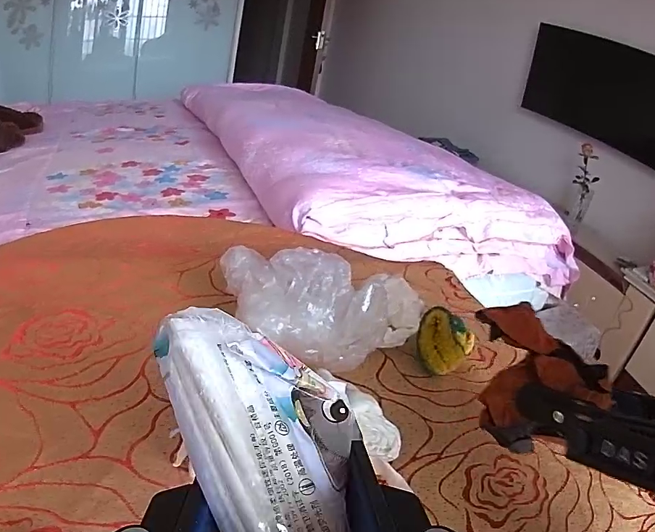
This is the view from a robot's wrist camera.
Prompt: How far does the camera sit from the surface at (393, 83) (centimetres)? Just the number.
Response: 329

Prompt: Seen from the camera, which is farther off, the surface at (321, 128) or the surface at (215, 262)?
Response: surface at (321, 128)

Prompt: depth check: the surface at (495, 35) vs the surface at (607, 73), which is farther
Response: surface at (495, 35)

